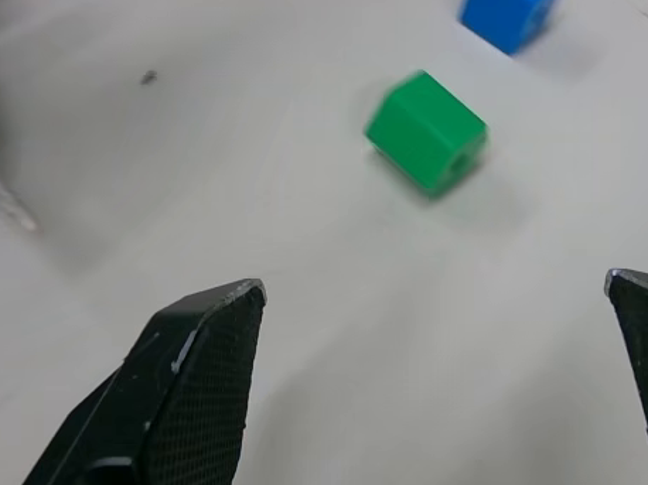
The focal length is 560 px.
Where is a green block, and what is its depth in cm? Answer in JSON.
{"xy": [422, 127], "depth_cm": 16.9}
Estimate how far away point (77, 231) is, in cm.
16.1
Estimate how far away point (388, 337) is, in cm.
16.0
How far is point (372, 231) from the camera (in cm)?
17.8
